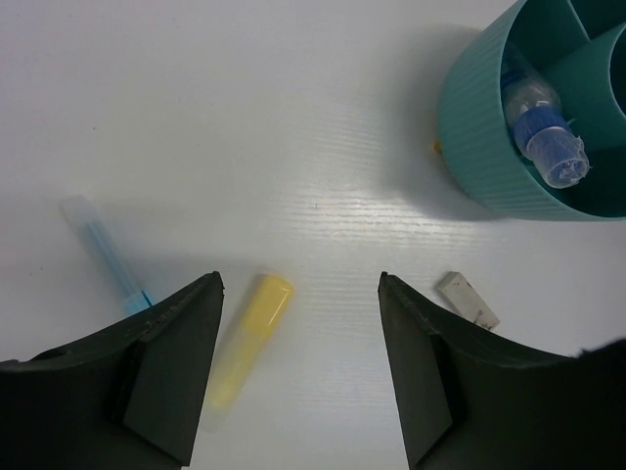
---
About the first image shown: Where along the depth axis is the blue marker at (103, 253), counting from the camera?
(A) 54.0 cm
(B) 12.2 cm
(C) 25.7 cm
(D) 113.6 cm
(C) 25.7 cm
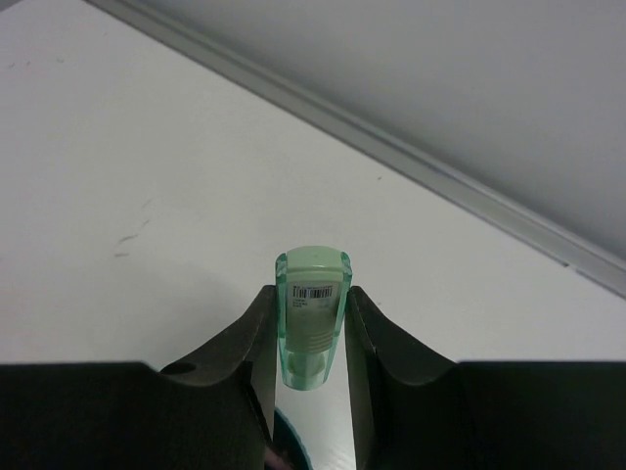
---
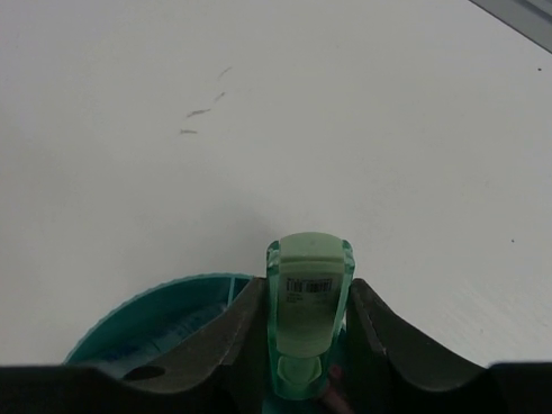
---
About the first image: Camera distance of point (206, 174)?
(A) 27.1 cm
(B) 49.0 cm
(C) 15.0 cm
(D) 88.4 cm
(A) 27.1 cm
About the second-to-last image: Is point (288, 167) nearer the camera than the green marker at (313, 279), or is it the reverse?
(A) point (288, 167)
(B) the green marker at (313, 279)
(B) the green marker at (313, 279)
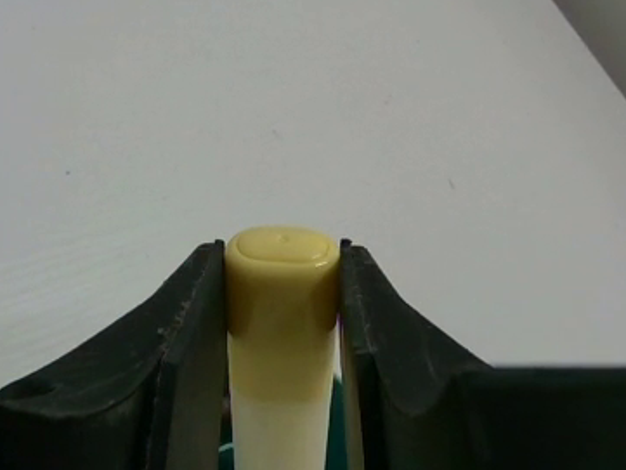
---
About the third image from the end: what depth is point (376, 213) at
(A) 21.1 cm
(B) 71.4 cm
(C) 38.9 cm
(C) 38.9 cm
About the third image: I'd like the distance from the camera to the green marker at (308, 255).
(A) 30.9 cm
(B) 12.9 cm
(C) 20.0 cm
(B) 12.9 cm
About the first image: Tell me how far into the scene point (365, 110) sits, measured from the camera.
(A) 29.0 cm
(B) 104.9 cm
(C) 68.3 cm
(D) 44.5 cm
(A) 29.0 cm
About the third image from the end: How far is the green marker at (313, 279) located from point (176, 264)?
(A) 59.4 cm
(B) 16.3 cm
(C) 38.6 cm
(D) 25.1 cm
(D) 25.1 cm
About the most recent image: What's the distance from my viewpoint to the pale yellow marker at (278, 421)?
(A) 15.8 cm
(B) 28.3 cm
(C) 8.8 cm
(A) 15.8 cm
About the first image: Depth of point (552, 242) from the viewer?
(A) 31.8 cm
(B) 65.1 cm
(A) 31.8 cm
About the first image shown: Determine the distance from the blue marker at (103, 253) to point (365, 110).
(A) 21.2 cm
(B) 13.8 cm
(A) 21.2 cm
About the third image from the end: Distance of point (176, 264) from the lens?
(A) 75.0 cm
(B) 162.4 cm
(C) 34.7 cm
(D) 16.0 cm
(C) 34.7 cm
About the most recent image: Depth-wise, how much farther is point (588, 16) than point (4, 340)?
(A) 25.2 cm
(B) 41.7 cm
(B) 41.7 cm
